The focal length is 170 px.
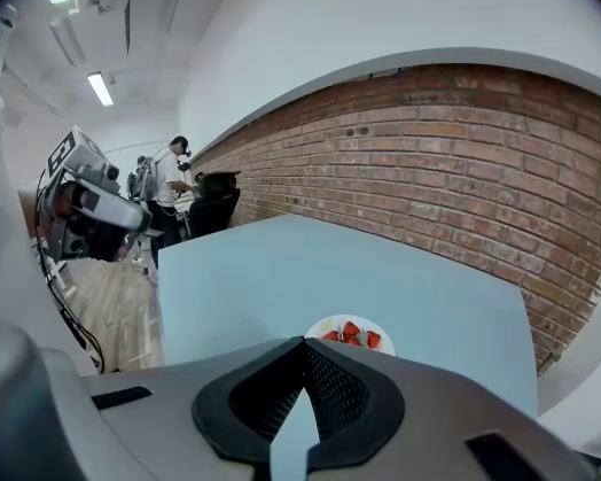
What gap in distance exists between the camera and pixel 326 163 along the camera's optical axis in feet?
2.704

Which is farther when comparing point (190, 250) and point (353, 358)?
point (190, 250)

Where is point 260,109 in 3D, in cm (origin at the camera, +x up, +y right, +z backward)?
(80.0, -24.2, -90.8)

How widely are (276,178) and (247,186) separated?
49.1 cm

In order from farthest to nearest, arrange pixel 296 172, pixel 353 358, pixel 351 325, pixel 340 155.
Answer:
pixel 296 172
pixel 340 155
pixel 351 325
pixel 353 358

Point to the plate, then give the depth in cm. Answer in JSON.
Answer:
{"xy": [379, 326], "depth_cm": 28.1}

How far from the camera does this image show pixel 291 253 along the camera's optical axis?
597 mm

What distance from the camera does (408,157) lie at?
1.753 feet

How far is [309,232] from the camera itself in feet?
2.546

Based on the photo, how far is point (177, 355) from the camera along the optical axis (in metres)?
0.238

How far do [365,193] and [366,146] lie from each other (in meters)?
0.199

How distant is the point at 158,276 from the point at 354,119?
3.152ft

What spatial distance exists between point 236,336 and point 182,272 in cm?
34.5

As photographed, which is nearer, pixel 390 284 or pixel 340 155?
pixel 390 284

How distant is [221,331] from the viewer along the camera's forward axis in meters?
0.298

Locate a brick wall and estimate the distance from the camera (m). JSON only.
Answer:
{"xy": [452, 177], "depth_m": 0.441}

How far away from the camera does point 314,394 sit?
3.36 inches

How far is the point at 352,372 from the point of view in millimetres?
63

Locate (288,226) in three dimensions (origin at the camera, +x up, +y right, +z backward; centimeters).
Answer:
(7.0, -6.1, -86.2)
